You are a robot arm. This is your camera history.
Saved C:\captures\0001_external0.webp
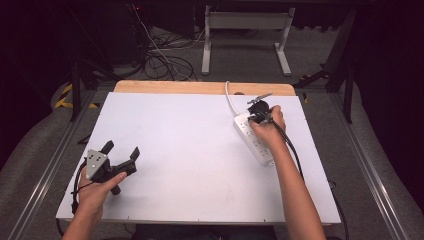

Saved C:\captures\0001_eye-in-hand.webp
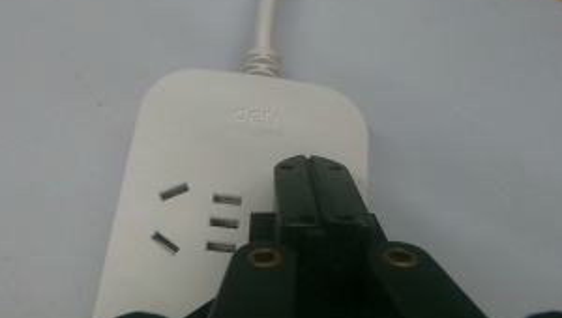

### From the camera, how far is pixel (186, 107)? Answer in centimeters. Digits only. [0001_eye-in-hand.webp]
11.7

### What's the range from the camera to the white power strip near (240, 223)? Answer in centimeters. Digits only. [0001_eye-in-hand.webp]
10.7

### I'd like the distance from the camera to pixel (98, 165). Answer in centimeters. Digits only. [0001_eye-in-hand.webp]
13.8

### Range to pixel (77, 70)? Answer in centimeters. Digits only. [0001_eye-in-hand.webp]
15.0

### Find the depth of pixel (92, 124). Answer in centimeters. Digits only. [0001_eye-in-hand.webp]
14.3

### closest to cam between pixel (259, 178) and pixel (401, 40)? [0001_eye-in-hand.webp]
pixel (259, 178)

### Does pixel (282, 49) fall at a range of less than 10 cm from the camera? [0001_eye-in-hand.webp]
nope

